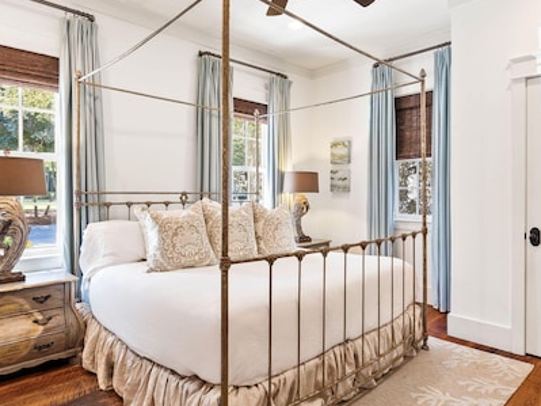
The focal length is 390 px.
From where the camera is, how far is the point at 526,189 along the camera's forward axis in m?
2.85

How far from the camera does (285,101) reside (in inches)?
197

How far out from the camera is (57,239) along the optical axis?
347cm

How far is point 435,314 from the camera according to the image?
3918 millimetres

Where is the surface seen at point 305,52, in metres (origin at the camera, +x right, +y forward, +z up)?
(0.46, 4.80, 1.90)

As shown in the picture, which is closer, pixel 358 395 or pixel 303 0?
pixel 358 395

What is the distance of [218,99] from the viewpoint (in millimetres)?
4262

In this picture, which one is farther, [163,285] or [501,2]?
[501,2]

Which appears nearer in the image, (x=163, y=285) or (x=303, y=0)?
(x=163, y=285)

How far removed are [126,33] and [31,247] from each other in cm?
208

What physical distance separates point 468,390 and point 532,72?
236cm

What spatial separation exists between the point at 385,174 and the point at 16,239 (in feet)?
11.4

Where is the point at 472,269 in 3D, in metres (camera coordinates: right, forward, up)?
(1.76, 3.20, -0.58)

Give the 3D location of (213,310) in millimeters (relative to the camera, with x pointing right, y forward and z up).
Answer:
(-254, 1831, -494)

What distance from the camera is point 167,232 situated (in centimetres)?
277

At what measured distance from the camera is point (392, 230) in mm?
4433

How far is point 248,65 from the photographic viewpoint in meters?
4.62

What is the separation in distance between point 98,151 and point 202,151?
102 centimetres

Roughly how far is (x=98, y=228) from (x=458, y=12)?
3.51 meters

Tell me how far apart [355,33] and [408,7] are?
0.74 meters

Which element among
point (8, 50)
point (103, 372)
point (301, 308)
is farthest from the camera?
point (8, 50)

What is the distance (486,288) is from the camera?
3102 millimetres

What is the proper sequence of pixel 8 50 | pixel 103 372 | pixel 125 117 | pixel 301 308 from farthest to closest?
pixel 125 117 > pixel 8 50 > pixel 103 372 > pixel 301 308
